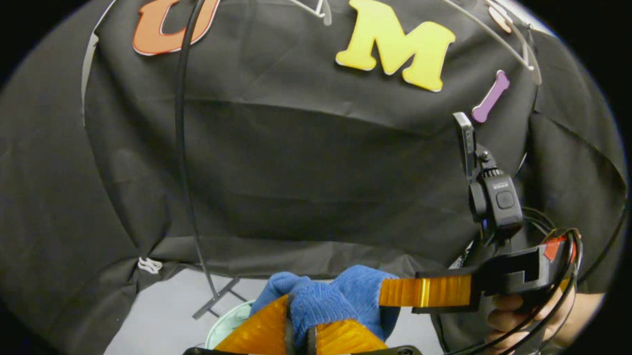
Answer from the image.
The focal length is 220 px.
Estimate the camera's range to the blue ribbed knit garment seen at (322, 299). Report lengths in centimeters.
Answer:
11
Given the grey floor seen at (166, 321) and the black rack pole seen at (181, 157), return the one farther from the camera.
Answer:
grey floor
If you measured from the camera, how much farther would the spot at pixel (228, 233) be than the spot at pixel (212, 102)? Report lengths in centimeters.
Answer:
27
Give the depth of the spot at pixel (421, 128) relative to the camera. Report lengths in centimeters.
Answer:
59
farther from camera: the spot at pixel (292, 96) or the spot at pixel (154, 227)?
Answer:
spot at pixel (154, 227)
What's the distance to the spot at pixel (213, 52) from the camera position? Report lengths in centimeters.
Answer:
41
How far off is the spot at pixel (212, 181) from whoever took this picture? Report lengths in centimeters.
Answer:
61
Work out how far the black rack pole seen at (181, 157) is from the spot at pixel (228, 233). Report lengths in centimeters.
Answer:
46
